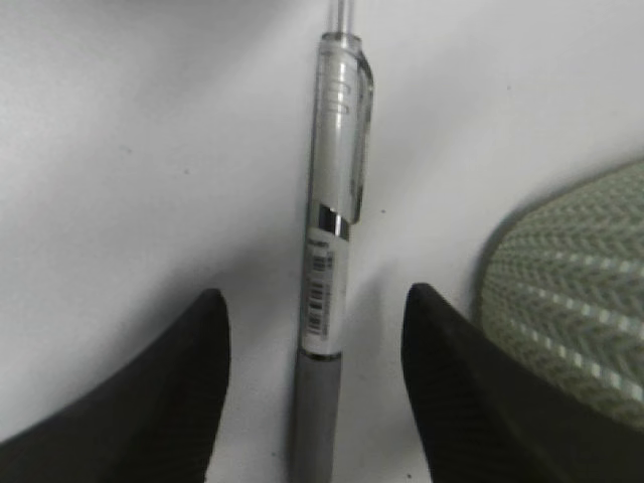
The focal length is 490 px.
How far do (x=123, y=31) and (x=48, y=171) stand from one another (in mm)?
34

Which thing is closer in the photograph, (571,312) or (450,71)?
(571,312)

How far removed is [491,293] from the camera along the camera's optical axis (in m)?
0.14

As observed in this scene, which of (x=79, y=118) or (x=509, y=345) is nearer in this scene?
(x=79, y=118)

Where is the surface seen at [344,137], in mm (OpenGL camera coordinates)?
(5, 22, -127)

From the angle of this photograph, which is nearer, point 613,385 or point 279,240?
point 613,385

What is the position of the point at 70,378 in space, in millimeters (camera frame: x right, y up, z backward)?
(-59, -36, -116)

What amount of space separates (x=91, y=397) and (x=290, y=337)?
0.209 ft

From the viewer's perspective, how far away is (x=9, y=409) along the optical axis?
11.2 centimetres

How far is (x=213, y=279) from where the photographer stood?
0.12 m

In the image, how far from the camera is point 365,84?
12.7cm

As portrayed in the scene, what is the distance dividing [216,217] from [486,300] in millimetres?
83

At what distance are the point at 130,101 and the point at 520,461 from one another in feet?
0.33

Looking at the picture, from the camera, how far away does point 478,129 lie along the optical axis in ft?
0.48

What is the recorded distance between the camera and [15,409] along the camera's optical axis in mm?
113

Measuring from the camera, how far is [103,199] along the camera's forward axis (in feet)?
0.36

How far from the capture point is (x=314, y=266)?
13.0cm
